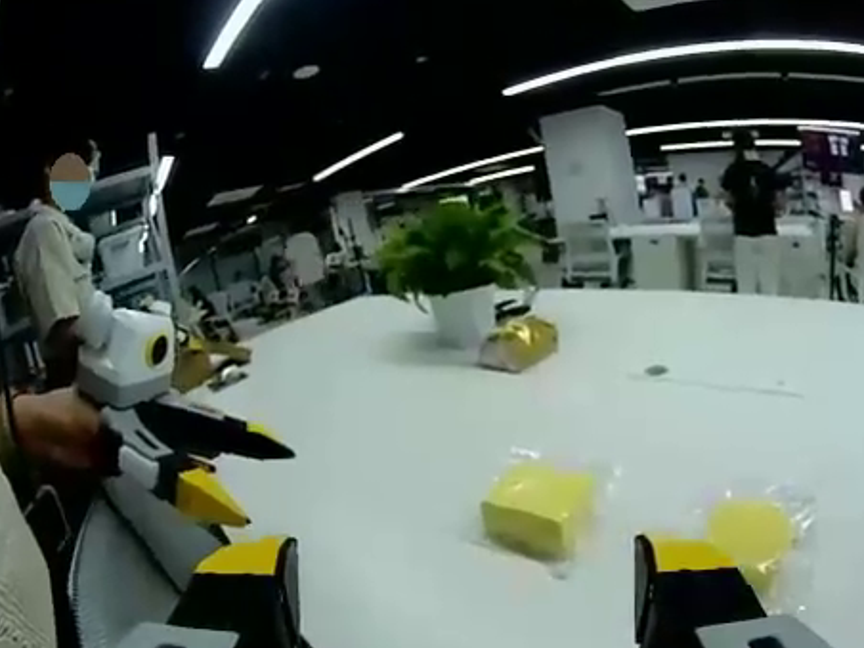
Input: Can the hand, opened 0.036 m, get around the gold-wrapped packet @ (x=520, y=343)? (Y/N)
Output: N
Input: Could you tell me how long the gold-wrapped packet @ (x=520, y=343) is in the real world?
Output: roughly 0.155 m
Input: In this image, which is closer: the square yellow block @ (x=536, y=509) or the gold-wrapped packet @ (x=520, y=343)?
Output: the square yellow block
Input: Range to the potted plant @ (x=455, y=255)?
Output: roughly 0.784 m
